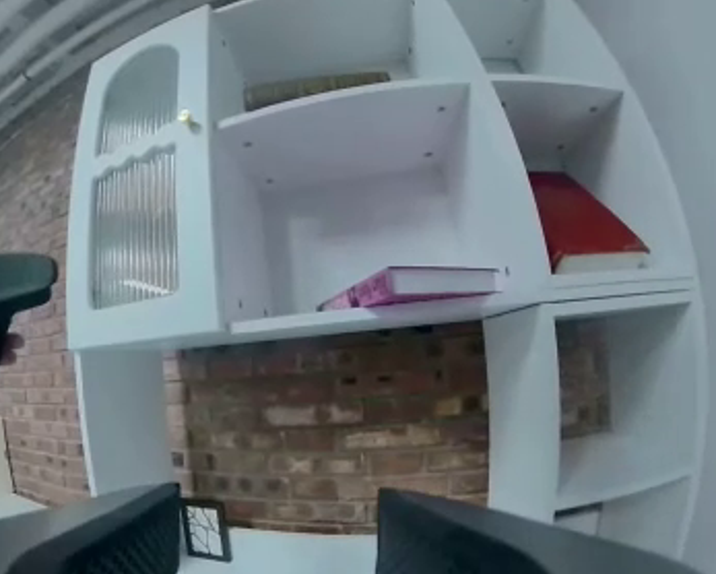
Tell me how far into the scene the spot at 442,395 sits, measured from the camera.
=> 65.4 cm
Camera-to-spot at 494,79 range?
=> 43.4 cm
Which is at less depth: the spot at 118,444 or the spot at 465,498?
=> The spot at 118,444
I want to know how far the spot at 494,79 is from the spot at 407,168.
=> 25.8 cm
